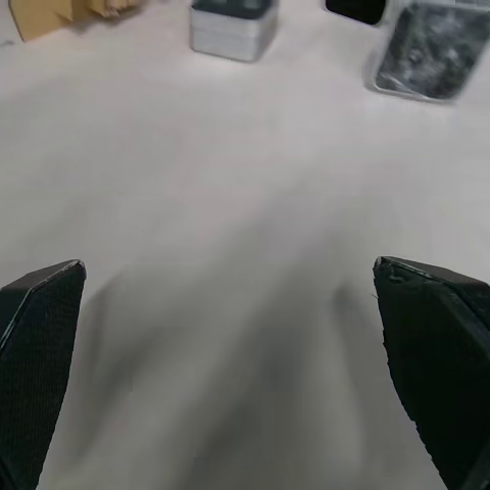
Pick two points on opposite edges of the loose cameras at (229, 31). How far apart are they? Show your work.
Actual size ~ 5.1 cm
Opposite edges: (190, 31), (275, 31)
Size in pixels = 275 - 190 = 85 px
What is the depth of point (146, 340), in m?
0.120
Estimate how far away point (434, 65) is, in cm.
18.9
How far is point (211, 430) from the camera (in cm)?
10.4
